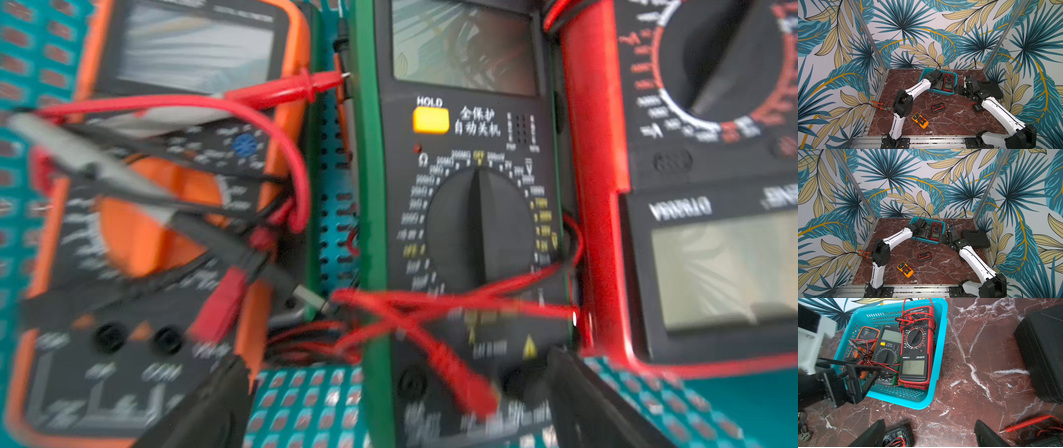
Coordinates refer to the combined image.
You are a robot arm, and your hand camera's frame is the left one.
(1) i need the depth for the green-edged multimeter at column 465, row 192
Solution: I'd estimate 5 in.
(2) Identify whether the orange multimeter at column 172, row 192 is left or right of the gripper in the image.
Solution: Should be left.
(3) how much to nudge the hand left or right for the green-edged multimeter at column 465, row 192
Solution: 1 in to the right, roughly.
